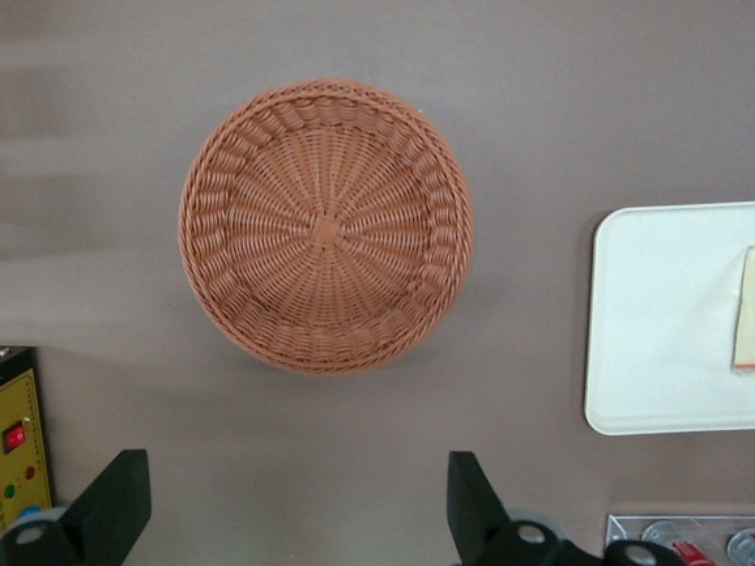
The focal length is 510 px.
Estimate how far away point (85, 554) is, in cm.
11.3
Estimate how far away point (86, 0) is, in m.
0.510
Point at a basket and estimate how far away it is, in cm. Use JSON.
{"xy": [327, 224], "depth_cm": 54.1}
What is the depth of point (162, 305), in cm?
57.7
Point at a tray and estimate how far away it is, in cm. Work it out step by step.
Position in the image: (664, 328)
Edges: (669, 207), (669, 432)
Size in the image = 432 - 207 = 225 px
True size ≈ 26.5 cm
Distance = focal length · true size / size in the image = 510 · 26.5 / 225 = 60.1 cm
